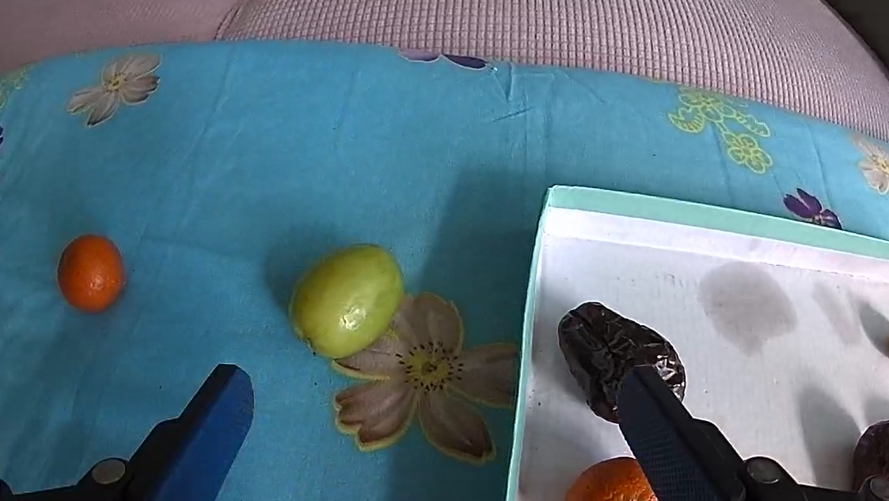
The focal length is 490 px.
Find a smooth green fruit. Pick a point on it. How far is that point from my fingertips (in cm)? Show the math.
Where the fingertips would meet: pixel (435, 370), depth ~ 12.9 cm
Smooth green fruit: pixel (347, 298), depth ~ 17.9 cm
Ahead = object depth - fingertip depth = 17.9 - 12.9 = 5.0 cm
Right of the fingertips ~ -3.2 cm
Down from the fingertips ~ -1.4 cm
Distance = sqrt(ahead**2 + right**2 + down**2) = sqrt(5.0**2 + (-3.2)**2 + (-1.4)**2) = 6.1 cm
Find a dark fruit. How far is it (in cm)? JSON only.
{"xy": [602, 344], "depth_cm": 16.8}
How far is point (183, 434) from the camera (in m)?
0.079
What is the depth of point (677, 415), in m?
0.083
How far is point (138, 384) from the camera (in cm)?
18.2
